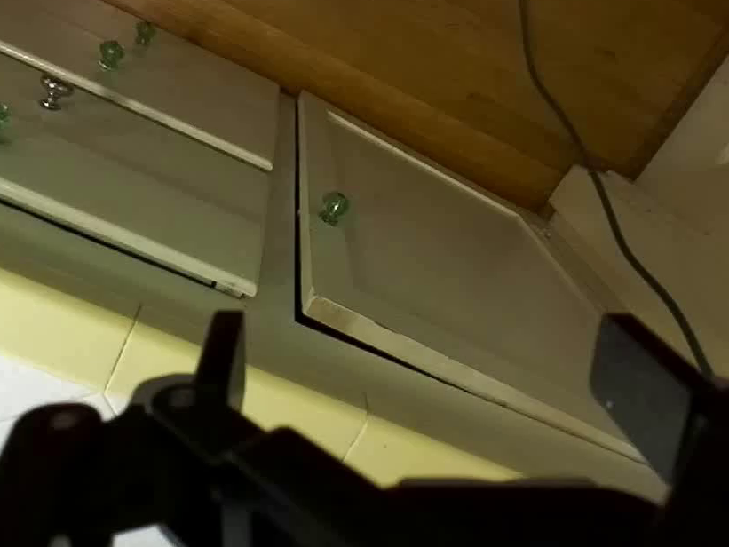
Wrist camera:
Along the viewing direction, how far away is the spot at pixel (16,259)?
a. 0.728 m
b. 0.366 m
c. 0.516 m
b
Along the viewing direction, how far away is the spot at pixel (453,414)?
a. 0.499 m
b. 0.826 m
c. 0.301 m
a
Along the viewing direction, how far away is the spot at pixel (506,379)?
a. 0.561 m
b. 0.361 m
a
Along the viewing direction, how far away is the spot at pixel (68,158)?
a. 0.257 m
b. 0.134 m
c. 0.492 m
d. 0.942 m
c
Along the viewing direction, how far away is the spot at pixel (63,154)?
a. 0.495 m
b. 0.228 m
a
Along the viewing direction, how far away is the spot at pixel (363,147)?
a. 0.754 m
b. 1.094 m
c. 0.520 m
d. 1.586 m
b
